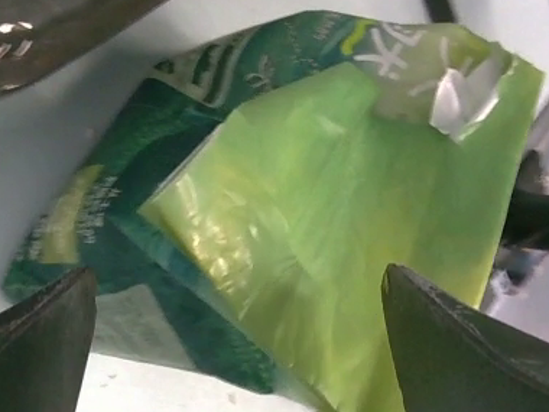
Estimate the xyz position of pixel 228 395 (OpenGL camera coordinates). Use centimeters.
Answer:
(-3.2, -13.3, -39.7)

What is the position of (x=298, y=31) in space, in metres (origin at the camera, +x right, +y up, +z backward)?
(0.011, 0.079, -0.256)

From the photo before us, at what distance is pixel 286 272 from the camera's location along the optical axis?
0.165m

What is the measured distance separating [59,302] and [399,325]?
0.079 metres

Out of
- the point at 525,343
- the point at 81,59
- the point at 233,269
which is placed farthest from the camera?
the point at 81,59

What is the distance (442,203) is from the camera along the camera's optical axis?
204mm

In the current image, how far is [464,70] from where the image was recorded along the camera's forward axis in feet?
0.786

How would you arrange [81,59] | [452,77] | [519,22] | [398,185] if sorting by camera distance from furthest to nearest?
[519,22] → [81,59] → [452,77] → [398,185]

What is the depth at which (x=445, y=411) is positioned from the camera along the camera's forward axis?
0.109m

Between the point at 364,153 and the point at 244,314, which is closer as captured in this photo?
the point at 244,314

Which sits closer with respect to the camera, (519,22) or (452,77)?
(452,77)

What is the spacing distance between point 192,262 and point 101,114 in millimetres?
182

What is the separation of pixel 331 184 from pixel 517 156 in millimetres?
79

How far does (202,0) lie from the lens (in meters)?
0.346

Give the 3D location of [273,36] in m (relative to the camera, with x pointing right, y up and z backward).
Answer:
(-0.001, 0.078, -0.260)

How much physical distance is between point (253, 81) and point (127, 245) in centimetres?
9.1

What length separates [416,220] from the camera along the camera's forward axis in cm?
20.0

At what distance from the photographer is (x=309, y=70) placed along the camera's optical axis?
0.242 meters

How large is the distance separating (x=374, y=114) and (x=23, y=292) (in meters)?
0.185

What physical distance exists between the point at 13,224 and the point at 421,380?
9.01 inches

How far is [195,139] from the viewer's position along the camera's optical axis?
229mm

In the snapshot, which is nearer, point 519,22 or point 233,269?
point 233,269

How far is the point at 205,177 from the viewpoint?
150mm
